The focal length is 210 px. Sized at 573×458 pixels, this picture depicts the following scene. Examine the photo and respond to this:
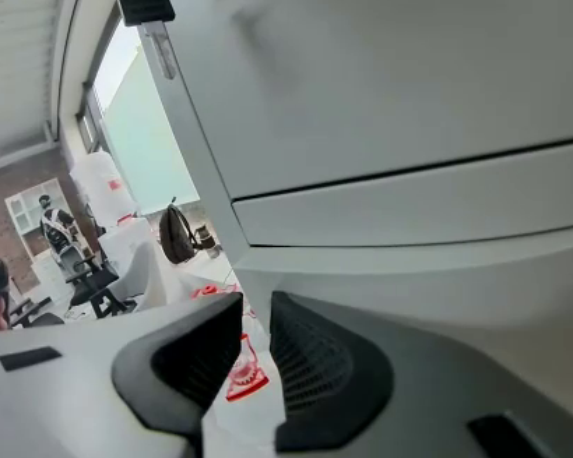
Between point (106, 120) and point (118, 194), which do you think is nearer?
point (118, 194)

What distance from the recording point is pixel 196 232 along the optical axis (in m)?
1.434

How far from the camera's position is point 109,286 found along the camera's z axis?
2.935 feet

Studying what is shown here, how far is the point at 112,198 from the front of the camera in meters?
0.996

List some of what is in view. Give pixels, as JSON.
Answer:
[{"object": "black fob", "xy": [147, 4]}, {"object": "grey locker door", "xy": [442, 18]}]

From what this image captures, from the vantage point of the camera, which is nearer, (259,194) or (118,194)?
(259,194)

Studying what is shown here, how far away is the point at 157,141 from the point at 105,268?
3.992 feet

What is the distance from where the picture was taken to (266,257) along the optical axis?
0.123 m

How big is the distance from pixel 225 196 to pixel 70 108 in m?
3.791

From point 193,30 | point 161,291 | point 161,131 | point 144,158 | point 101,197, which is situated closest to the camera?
point 193,30

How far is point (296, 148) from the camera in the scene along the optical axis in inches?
3.89

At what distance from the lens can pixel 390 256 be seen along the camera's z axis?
3.85 inches

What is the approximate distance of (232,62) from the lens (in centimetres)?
8.4

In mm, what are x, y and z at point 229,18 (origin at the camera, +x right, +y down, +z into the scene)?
(-27, -107, 73)

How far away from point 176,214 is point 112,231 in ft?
1.714

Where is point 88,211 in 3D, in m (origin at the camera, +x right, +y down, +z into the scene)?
(-1.613, -0.078, 1.303)

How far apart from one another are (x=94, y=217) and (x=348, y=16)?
1.547 meters

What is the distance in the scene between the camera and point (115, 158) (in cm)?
188.2
